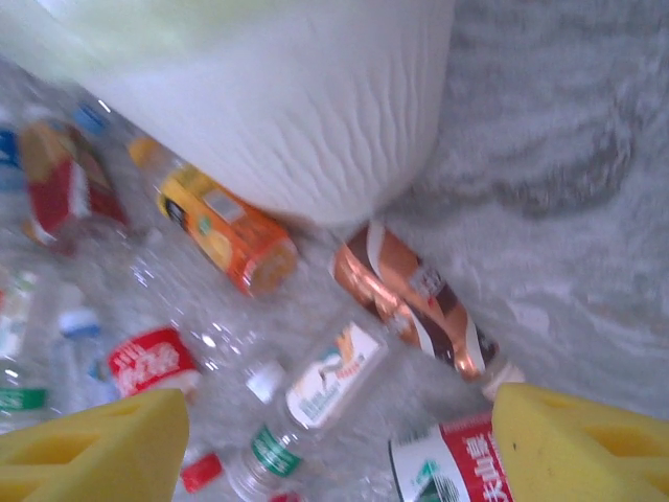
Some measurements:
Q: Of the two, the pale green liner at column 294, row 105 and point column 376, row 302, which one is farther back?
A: point column 376, row 302
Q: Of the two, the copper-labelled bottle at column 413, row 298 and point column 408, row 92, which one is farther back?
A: the copper-labelled bottle at column 413, row 298
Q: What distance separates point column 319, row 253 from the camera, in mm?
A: approx. 378mm
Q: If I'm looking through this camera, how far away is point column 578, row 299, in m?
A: approx. 0.319m
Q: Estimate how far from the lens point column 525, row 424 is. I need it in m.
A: approx. 0.079m
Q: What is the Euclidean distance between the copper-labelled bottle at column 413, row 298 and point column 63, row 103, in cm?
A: approx. 50.5cm
